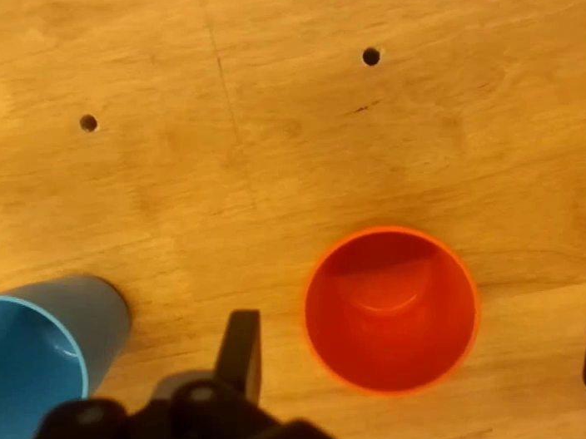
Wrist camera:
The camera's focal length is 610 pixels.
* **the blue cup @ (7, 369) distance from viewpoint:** 338 mm
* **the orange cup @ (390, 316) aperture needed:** 83 mm
